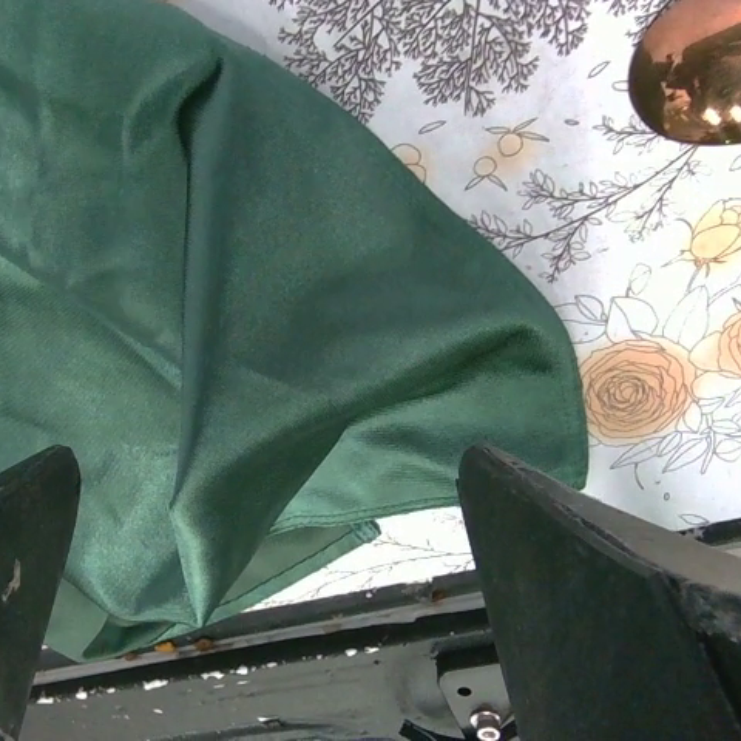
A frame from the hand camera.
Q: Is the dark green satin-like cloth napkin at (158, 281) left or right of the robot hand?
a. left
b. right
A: a
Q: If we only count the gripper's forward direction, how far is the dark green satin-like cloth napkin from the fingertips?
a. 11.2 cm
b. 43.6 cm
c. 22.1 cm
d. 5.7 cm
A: d
